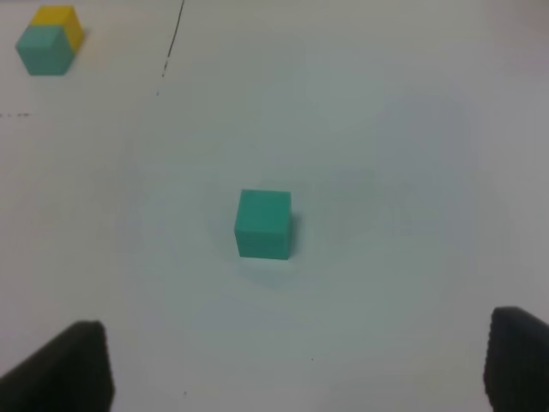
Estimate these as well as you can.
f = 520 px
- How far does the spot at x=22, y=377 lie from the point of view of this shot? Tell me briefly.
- Its depth is about 9.1 cm.
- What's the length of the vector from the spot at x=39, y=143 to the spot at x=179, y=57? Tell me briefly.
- The distance is about 15.2 cm.
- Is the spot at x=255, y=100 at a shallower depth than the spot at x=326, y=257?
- nope
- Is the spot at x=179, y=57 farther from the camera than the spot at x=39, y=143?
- yep
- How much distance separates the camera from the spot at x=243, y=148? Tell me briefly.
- I'd say 42.6 cm.
